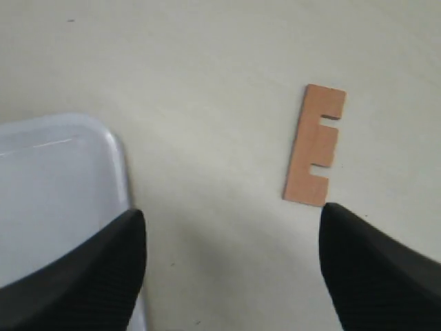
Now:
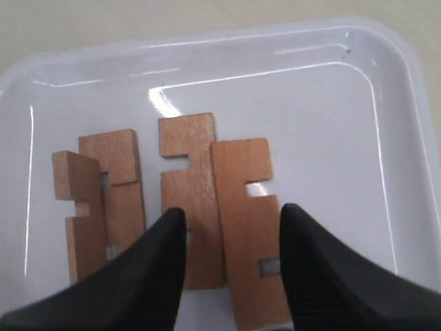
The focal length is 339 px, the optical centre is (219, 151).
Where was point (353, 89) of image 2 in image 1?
[81, 156]
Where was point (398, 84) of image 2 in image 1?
[108, 152]
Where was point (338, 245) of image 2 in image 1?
on the gripper
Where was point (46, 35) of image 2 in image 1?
out of view
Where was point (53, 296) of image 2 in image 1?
on the gripper
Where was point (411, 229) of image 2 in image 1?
hidden
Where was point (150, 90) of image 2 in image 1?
out of view
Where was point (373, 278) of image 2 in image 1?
on the gripper
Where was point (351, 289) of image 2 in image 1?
on the gripper
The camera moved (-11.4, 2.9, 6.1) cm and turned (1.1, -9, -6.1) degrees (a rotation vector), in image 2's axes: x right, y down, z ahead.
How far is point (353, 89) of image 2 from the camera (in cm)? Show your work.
Match in image 1: (81, 156)
Lens distortion: small
With the camera's turn undone = (81, 156) rotated by (-1.1, 9, 6.1) degrees = (140, 151)
Disparity in x = 140 - 353 = -213 px
Pixels from centre = 140 - 219 = -79 px
Depth = (focal length * move right - pixels from centre * move ahead) / disparity = (339 * (-11.4) - (-79) * 6.1) / (-213) = (-3864.6 - (-481.9)) / (-213) = -3382.7 / (-213) = 15.9 cm
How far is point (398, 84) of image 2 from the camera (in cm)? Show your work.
Match in image 1: (108, 152)
Lens distortion: small
With the camera's turn undone = (108, 152) rotated by (-1.1, 9, 6.1) degrees = (165, 150)
Disparity in x = 165 - 398 = -233 px
Pixels from centre = 165 - 219 = -54 px
Depth = (focal length * move right - pixels from centre * move ahead) / disparity = (339 * (-11.4) - (-54) * 6.1) / (-233) = (-3864.6 - (-329.4)) / (-233) = -3535.2 / (-233) = 15.2 cm
